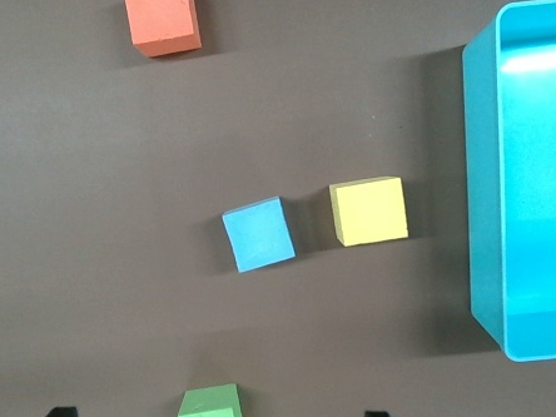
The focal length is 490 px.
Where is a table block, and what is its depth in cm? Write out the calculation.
Position in the image: (370, 212)
Edges: (333, 216), (404, 206)
Size in pixels = sqrt((404 - 333)^2 + (216 - 206)^2) = 72 px
Real size: about 7.0 cm
Distance = focal length * real size / size in pixels = 490 * 7.0 / 72 = 47.6 cm
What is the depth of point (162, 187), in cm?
53.8
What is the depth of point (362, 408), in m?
0.576
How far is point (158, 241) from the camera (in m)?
0.549
